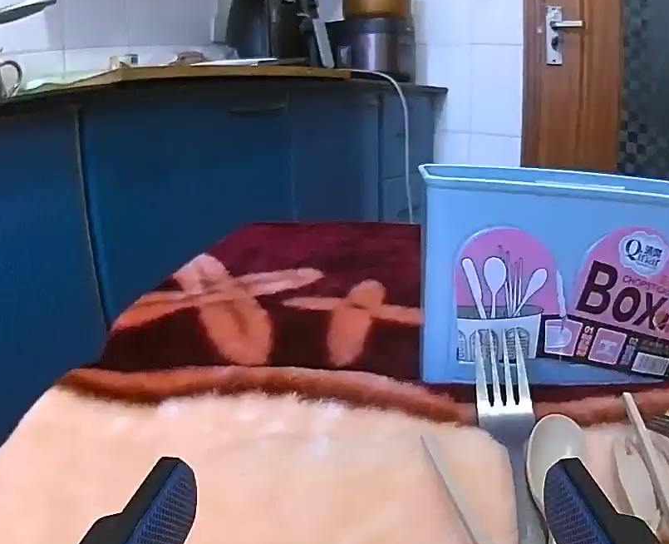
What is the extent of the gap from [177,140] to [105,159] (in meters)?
0.136

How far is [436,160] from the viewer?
5.439ft

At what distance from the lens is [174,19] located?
4.126ft

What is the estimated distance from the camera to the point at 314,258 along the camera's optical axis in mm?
453

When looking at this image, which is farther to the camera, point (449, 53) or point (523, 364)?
point (449, 53)

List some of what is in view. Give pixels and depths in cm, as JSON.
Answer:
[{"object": "lone fork", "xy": [504, 401], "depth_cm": 21.9}, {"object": "beige spoon", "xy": [554, 447], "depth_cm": 18.6}]

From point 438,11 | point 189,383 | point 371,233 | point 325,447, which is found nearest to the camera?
point 325,447

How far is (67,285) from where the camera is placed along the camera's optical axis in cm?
63.9

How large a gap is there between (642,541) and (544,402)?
16.9cm

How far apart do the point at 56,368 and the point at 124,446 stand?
20.54 inches

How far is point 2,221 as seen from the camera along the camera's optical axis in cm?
53.9

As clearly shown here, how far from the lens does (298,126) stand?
1.016 metres

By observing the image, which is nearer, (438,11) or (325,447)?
(325,447)

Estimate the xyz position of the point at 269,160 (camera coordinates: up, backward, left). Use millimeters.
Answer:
(214, -964, 125)

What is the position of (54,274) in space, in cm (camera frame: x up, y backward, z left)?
(0.5, -62.0, 37.8)

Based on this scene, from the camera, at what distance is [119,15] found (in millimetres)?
1113

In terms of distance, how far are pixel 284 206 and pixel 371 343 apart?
762 mm

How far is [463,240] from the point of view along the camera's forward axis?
9.26 inches
